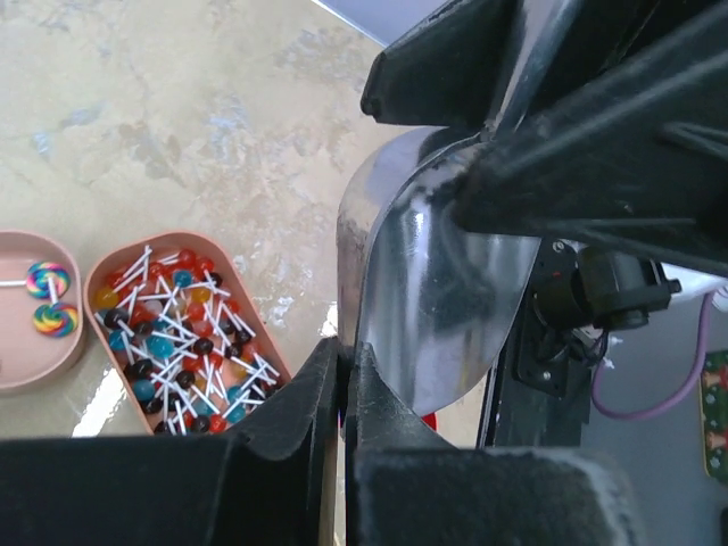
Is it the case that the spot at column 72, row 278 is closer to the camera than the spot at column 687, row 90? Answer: no
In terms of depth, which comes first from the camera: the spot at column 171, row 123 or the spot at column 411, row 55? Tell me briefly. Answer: The nearer one is the spot at column 411, row 55.
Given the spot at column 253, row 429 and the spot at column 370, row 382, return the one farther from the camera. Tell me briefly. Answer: The spot at column 370, row 382 is deeper.
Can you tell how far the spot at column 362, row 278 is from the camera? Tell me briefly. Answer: The depth is 0.109 meters.
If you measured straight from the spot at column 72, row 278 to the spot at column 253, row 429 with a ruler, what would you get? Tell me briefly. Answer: About 0.302 meters apart.
